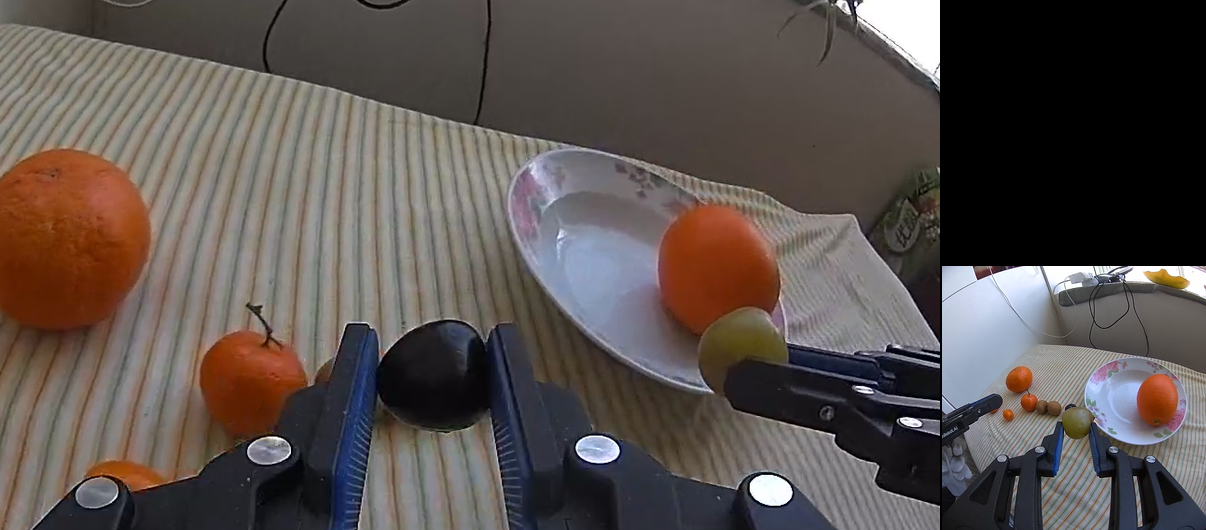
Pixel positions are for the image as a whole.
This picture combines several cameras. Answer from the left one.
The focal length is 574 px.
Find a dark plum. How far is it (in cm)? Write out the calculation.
Pixel: (431, 372)
Opposite edges: (429, 321), (437, 432)
Size in the image = √((437 − 429)² + (432 − 321)²) = 111 px
Real size ≈ 2.3 cm
Depth = focal length × real size ÷ size in the image = 574 × 2.3 ÷ 111 = 11.9 cm
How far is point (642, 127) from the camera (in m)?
0.632
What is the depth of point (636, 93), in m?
0.602
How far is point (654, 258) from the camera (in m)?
0.323
